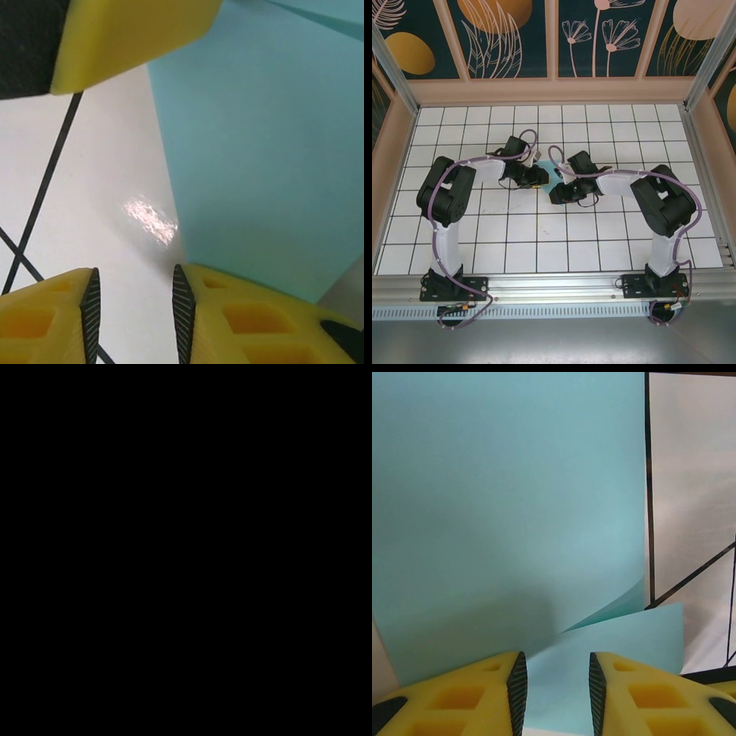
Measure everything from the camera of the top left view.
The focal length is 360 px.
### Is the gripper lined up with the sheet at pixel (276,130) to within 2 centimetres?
No.

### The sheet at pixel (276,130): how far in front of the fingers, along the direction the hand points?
9 millimetres.

